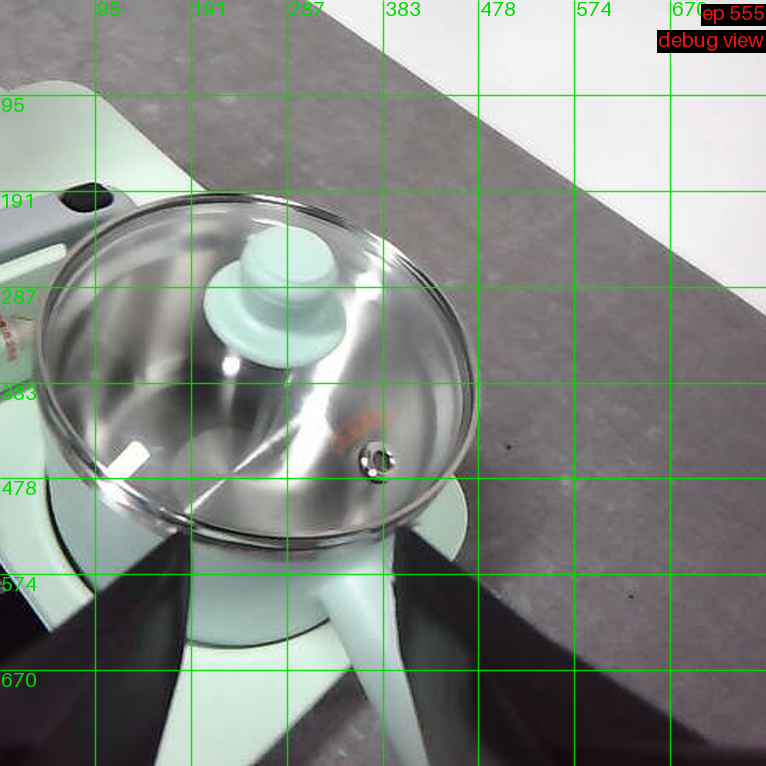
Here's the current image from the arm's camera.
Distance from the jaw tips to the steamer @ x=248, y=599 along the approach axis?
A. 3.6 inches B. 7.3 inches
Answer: A
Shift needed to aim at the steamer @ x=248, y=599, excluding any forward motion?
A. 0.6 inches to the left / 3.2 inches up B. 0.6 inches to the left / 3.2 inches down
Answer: B
